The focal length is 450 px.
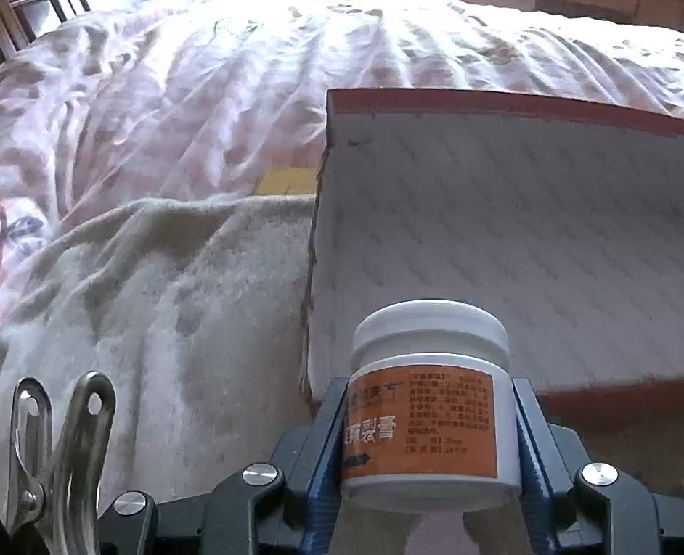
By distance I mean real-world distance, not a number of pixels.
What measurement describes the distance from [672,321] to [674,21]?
2640 mm

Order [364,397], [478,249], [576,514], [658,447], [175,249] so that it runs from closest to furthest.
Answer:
1. [576,514]
2. [364,397]
3. [658,447]
4. [478,249]
5. [175,249]

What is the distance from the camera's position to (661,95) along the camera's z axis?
1.345 feet

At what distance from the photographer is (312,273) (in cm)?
19.9

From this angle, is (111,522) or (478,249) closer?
(111,522)

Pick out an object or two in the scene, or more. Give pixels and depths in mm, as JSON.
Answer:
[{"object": "beige towel", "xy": [179, 311], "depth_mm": 258}, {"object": "orange label", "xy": [431, 413], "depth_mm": 83}, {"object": "open red box", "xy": [637, 398], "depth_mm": 156}]

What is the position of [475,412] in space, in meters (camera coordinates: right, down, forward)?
(0.026, 0.027, 0.083)

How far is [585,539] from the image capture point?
5.7 centimetres

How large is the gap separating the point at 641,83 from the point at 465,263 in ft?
1.339

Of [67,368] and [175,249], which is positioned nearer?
[67,368]

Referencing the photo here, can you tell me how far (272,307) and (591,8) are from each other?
248.3 centimetres

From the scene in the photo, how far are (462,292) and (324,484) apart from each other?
0.184 metres

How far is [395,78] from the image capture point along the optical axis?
0.419 m

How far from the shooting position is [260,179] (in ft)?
1.198

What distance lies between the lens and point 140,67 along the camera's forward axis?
1.798ft

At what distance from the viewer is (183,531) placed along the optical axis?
0.228 feet

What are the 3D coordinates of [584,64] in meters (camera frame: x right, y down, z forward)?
(0.293, -0.275, 0.457)

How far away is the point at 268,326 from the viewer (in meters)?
0.247
